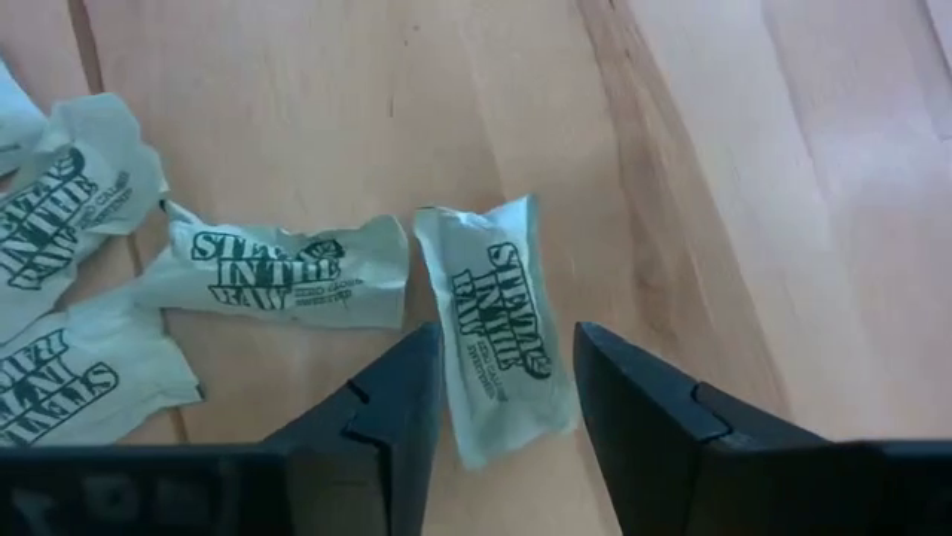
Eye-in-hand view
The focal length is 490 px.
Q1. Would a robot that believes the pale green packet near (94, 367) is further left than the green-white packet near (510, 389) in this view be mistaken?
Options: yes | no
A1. no

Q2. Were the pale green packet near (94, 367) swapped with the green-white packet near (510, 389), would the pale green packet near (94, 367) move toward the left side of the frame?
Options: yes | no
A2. no

